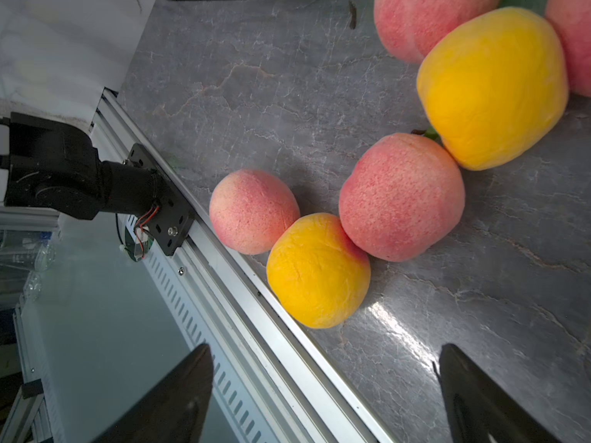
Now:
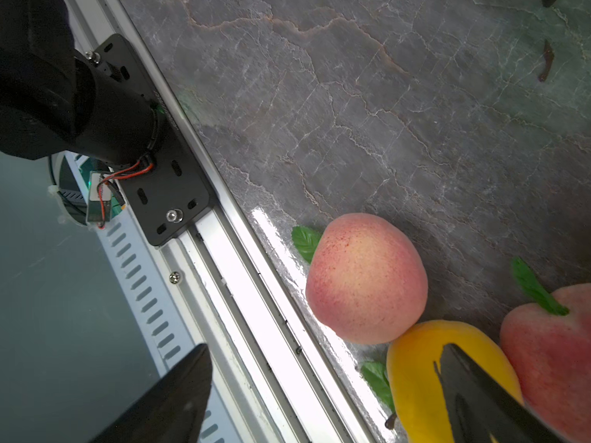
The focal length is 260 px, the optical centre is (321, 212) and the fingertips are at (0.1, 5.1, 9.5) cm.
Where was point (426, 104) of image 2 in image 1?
[290, 87]
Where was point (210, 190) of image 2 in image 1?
[190, 208]
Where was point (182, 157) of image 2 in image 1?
[172, 195]
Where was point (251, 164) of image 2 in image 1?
[209, 181]
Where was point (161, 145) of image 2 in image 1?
[162, 193]
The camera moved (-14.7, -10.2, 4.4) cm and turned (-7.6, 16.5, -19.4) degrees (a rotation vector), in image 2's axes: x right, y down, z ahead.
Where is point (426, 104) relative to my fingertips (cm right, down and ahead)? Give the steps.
Same point in image 1: (290, 87)
Lens distortion: small
Corrected for the turn = (290, 87) rotated by (7.6, -16.5, 19.4) degrees = (262, 16)
Parallax in x = 262 − 426 = -164 px
Pixels from centre = 262 − 321 = -59 px
Depth = (focal length × move right − pixels from centre × move ahead) / parallax = (260 × (-14.7) − (-59) × 4.4) / (-164) = (-3822 − (-259.6)) / (-164) = -3562.4 / (-164) = 21.7 cm
Right of the camera ≈ 8.7 cm
Down from the camera ≈ -8.4 cm
Offset = (right, down, depth) − fingertips = (8.7, -8.4, 21.7) − (0.1, 5.1, 9.5) = (8.6, -13.5, 12.2) cm
Between the fingers? no
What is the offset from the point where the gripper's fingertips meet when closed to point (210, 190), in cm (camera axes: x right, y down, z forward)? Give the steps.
Same point in image 1: (190, 208)
Lens distortion: small
Corrected for the turn = (190, 208) rotated by (7.6, -16.5, 19.4) degrees = (91, 100)
Parallax in x = 91 − 210 = -119 px
Pixels from centre = 91 − 321 = -230 px
Depth = (focal length × move right − pixels from centre × move ahead) / parallax = (260 × (-14.7) − (-230) × 4.4) / (-119) = (-3822 − (-1012)) / (-119) = -2810 / (-119) = 23.6 cm
Right of the camera ≈ -10.1 cm
Down from the camera ≈ -1.8 cm
Offset = (right, down, depth) − fingertips = (-10.1, -1.8, 23.6) − (0.1, 5.1, 9.5) = (-10.2, -6.9, 14.1) cm
Between the fingers? no
